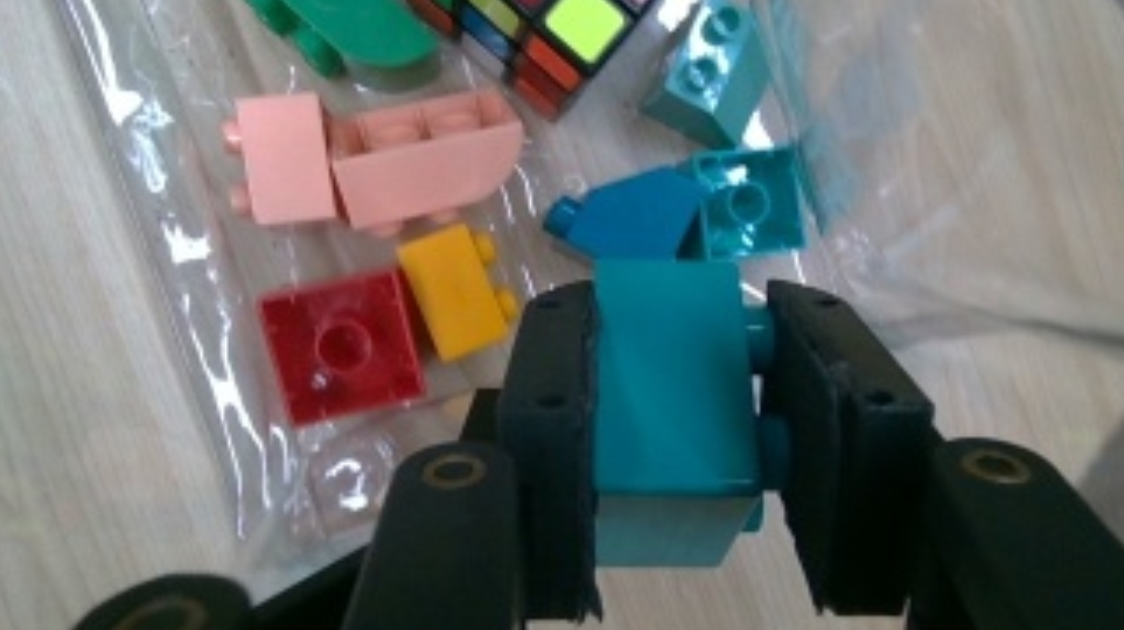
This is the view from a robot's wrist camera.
If the arm swaps the places of the yellow block at (460, 288) and the teal block at (674, 386), which way does the teal block at (674, 386) travel in the image, right or left? Left
Which way, right or left, should you tell someone standing behind the camera and facing the same way to turn so the bag at (103, 12) is straight ahead? Left
If the yellow block at (460, 288) were spun around to face directly toward the teal block at (674, 386), which side of the picture would it be facing, left or right? Right
Suppose a lens blur is added that grows stronger with distance from the camera. Which of the teal block at (674, 386) or the yellow block at (460, 288) would be less blurred? The teal block
